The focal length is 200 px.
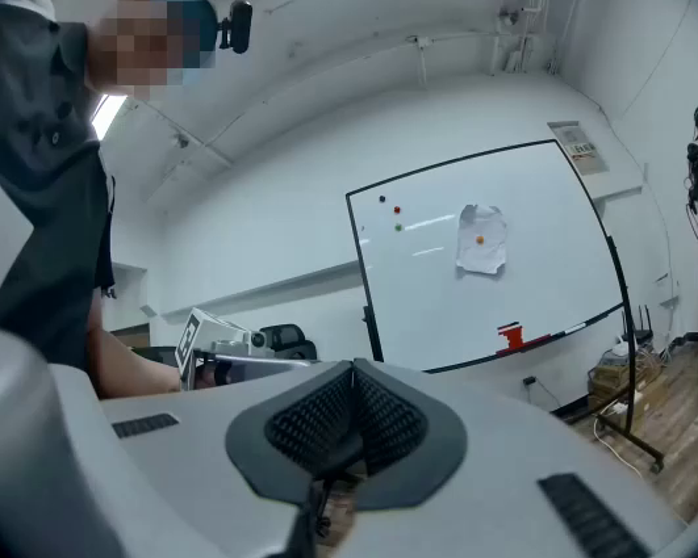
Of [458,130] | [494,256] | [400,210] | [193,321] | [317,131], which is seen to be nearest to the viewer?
[193,321]

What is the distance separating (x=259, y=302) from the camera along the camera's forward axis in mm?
1687

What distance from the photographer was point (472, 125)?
116.4 centimetres

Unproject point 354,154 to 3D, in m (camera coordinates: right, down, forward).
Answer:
(0.036, -1.030, 1.468)

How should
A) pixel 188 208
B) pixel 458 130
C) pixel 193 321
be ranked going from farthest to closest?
1. pixel 188 208
2. pixel 458 130
3. pixel 193 321

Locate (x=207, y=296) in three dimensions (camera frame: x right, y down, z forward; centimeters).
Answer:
(-148.6, 19.3, 186.0)

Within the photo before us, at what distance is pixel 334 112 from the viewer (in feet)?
5.279

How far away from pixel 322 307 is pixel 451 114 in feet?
6.253

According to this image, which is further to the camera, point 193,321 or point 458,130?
point 458,130

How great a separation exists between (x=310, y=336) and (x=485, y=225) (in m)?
1.350

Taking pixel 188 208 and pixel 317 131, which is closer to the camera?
pixel 317 131

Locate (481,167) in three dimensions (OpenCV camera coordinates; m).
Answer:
(0.625, -0.524, 0.746)

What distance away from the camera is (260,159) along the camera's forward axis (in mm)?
1826

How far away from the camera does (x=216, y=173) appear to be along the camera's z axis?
2.038 metres

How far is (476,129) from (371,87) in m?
1.026

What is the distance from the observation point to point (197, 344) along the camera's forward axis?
0.174 meters

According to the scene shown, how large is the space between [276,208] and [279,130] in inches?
35.39

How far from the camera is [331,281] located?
4.858ft

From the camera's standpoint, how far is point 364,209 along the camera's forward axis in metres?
0.923

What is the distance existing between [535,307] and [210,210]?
114.15 inches

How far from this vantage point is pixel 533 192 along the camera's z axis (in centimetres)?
65.4

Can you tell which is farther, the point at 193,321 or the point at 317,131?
the point at 317,131

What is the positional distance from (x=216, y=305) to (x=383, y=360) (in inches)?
73.37
